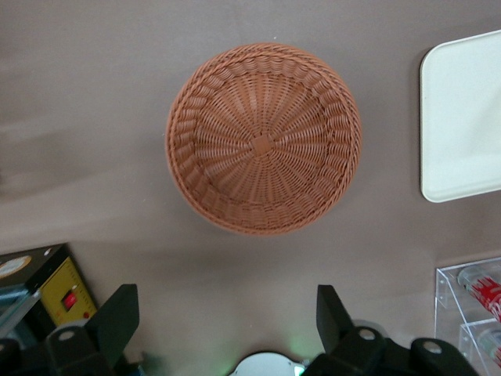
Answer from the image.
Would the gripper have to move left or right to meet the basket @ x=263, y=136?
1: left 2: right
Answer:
2
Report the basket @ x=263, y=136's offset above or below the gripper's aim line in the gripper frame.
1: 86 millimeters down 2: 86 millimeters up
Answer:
2
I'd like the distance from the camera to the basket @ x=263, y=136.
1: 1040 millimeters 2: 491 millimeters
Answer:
2
